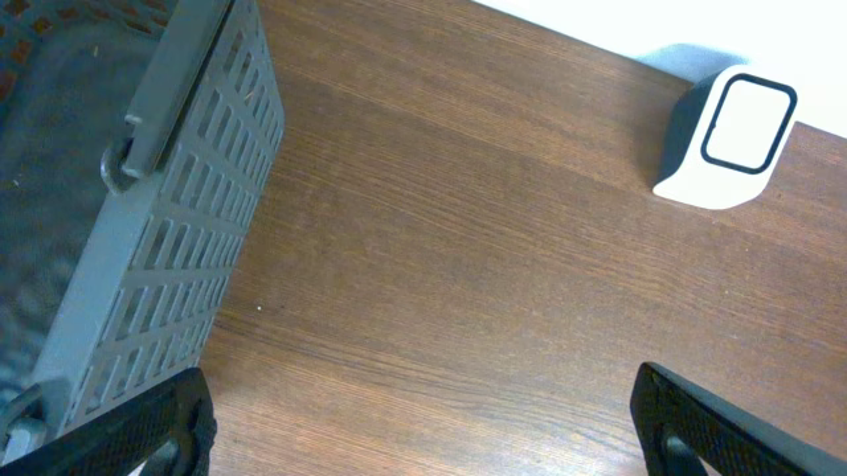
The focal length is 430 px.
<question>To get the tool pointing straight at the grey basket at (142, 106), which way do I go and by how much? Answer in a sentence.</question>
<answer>Adjust 4 inches to the left and 2 inches up.</answer>
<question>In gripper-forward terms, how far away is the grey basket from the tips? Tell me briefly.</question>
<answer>Roughly 4 inches.</answer>
